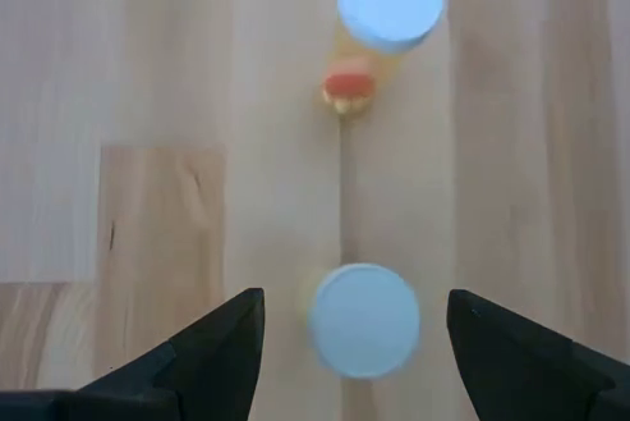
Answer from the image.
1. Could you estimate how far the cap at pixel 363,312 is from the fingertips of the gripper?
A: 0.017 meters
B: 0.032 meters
A: 0.017 meters
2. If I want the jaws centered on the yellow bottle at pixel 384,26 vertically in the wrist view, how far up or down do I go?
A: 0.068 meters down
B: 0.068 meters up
B: 0.068 meters up
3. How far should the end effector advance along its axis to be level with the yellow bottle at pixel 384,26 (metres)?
0.014 meters
